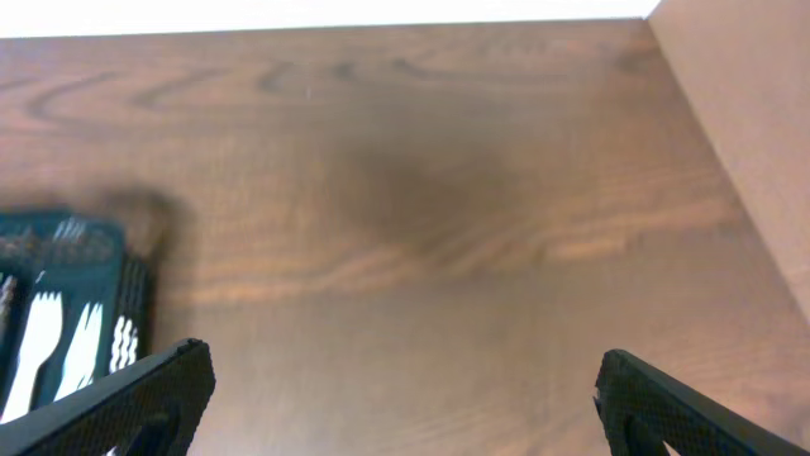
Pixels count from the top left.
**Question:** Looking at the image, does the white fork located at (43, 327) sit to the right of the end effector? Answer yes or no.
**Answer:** No

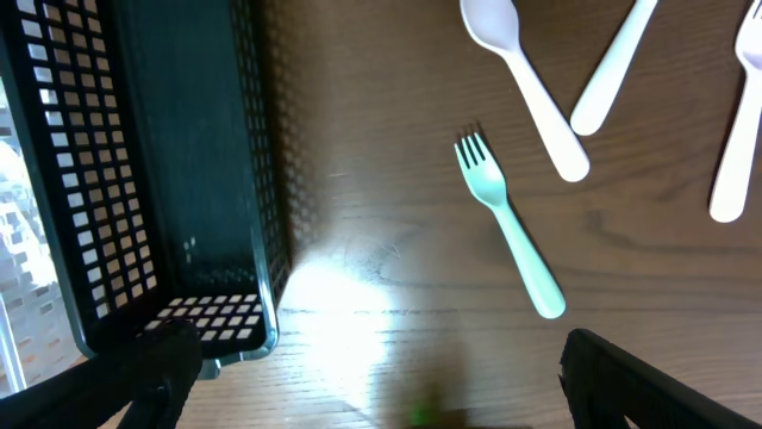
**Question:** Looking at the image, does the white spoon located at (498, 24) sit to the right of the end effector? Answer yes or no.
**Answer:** Yes

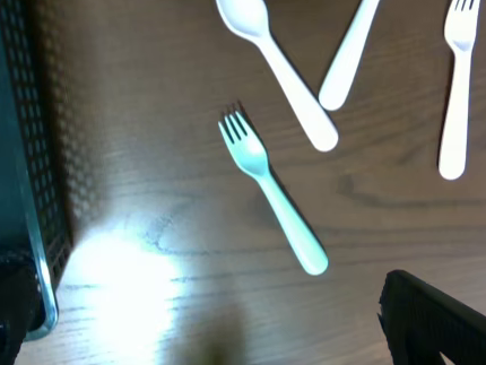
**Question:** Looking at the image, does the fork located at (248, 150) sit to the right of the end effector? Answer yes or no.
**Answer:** Yes

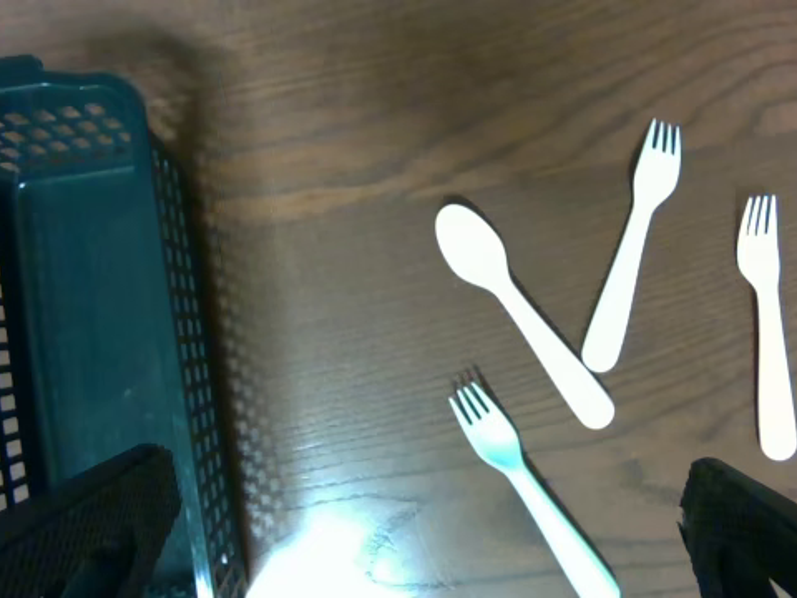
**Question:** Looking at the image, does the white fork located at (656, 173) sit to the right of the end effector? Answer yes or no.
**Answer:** Yes

